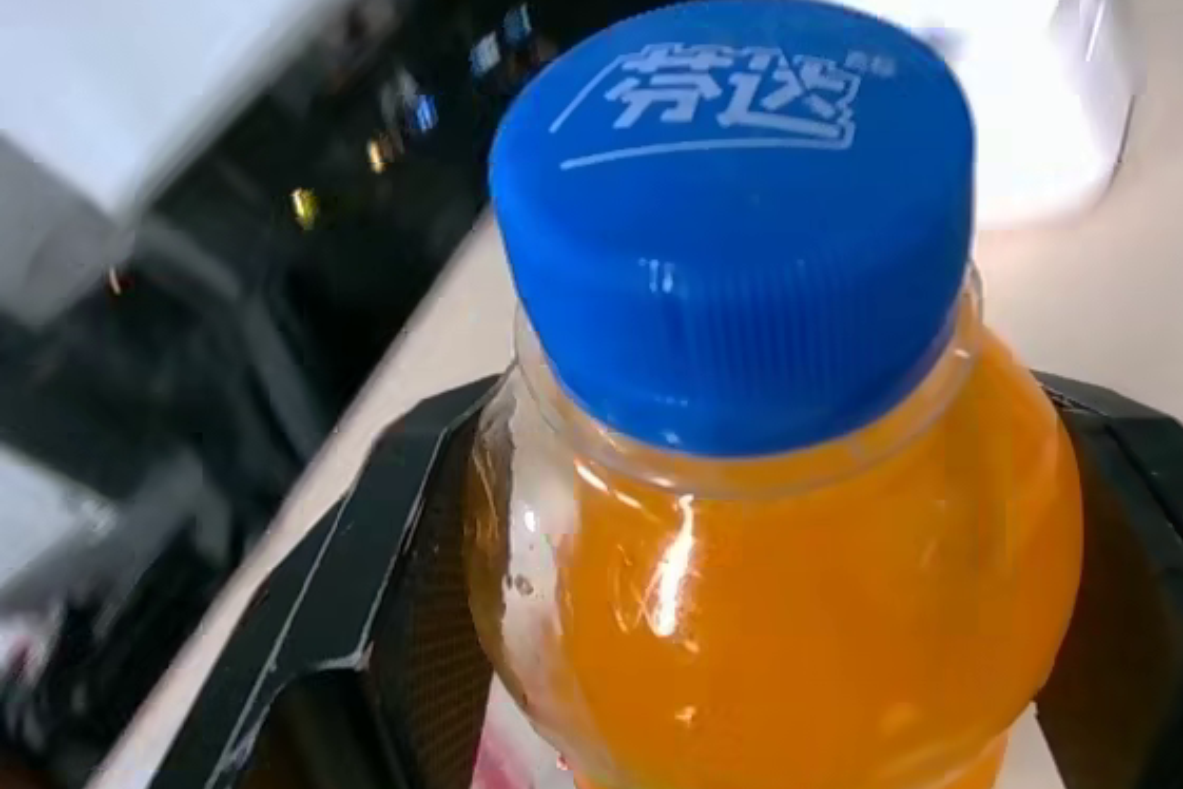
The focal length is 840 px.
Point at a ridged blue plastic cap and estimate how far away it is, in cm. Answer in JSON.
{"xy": [732, 184], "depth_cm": 5.6}
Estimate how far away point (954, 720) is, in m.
0.065
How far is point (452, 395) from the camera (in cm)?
8.1
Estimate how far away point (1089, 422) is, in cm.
7.3
